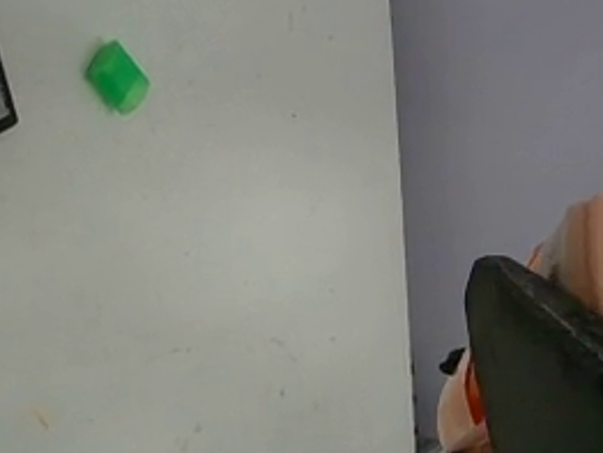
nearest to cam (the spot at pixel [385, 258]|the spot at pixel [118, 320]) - The spot at pixel [118, 320].
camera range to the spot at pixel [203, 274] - 55.3 cm.
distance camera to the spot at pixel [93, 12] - 46.6 cm.
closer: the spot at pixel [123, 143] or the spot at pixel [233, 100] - The spot at pixel [123, 143].
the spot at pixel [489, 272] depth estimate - 14.1 cm.
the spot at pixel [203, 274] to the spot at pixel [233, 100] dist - 11.8 cm.
